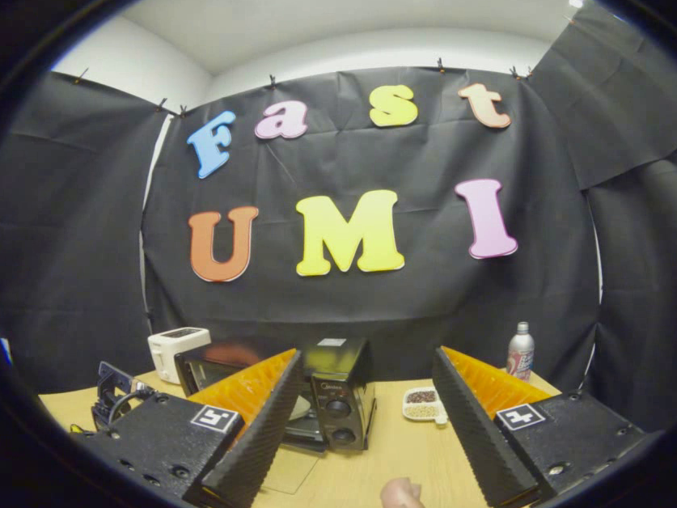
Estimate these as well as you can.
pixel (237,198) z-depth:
95 cm
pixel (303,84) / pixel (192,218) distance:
84 cm
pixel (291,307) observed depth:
86 cm
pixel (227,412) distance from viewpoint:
7 cm
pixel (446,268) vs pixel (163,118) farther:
pixel (163,118)
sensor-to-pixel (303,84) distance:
97 cm
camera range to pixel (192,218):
99 cm
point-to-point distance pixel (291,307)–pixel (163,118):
139 cm
